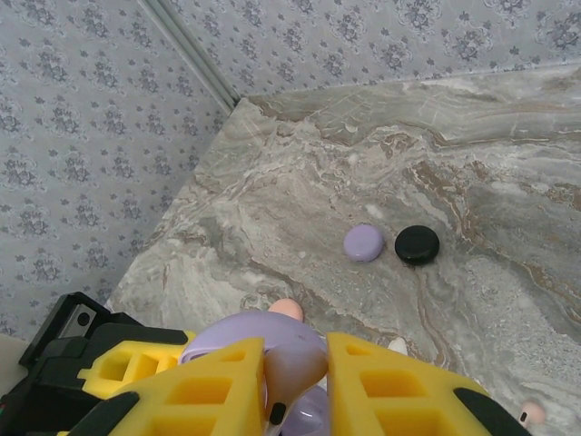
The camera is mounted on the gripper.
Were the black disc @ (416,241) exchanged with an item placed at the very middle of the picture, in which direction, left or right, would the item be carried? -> Right.
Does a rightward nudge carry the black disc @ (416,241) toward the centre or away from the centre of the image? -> Away from the centre.
